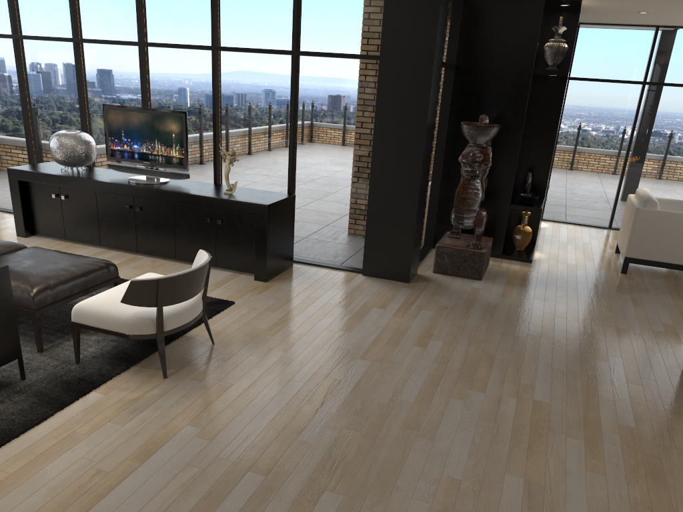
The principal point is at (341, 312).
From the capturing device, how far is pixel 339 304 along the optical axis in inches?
203

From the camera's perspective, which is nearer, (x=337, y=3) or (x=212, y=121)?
(x=337, y=3)

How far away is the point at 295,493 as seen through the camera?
280 centimetres

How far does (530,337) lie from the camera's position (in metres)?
4.75

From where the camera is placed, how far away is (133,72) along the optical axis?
6.19m

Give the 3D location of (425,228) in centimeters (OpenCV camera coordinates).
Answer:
(97, -96, 675)

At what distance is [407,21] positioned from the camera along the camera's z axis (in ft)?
16.5

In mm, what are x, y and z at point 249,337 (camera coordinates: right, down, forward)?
(-688, 185, 4416)

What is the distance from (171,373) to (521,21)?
4.97 meters

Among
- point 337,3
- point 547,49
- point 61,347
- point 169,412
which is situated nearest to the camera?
point 169,412

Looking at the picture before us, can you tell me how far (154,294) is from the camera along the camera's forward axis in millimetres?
3549

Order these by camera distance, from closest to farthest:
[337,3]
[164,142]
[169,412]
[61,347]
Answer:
[169,412], [61,347], [337,3], [164,142]

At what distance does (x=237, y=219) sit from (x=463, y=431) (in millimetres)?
3144

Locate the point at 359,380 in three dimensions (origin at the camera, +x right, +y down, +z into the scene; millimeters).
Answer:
(117, 449, 3892)

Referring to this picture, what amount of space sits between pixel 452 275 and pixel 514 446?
305 cm

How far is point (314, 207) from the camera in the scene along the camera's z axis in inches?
236

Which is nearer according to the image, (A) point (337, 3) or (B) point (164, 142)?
(A) point (337, 3)

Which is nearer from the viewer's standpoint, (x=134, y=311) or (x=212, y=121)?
(x=134, y=311)

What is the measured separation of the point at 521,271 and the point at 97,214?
4558 millimetres

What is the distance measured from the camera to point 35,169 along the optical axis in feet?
20.3

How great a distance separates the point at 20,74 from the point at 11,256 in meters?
3.46

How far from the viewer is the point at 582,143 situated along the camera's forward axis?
8.54 metres

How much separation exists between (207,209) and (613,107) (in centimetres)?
604
